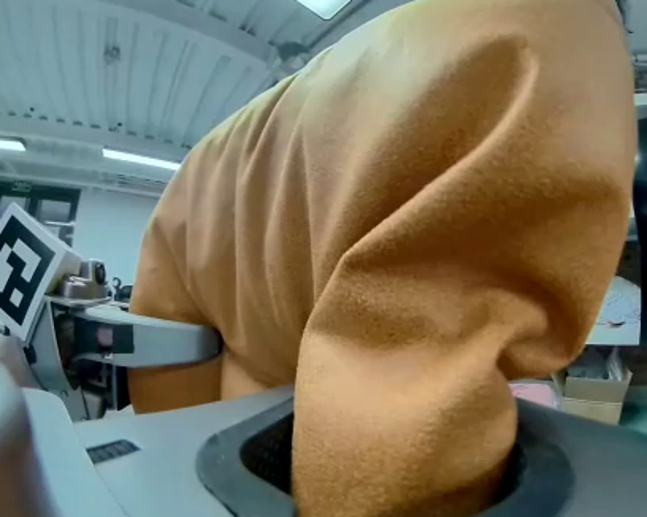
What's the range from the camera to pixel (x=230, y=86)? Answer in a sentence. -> The depth of pixel (x=230, y=86) is 1.92 metres.
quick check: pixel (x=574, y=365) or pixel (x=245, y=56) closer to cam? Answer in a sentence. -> Comparing how far pixel (x=574, y=365) and pixel (x=245, y=56) are from the camera, the nearer is pixel (x=574, y=365).
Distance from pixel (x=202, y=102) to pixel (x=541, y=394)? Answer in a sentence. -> The distance of pixel (x=541, y=394) from pixel (x=202, y=102) is about 3.16 metres.
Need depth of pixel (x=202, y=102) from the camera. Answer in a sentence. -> Along the camera's viewing axis, pixel (x=202, y=102) is 2.11 metres out.
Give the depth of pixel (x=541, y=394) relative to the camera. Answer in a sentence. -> Judging by eye, pixel (x=541, y=394) is 0.46 metres from the camera.
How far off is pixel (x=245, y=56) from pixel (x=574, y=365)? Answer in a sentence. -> In the real scene, pixel (x=574, y=365) and pixel (x=245, y=56) are separated by 2.66 metres, point to point.
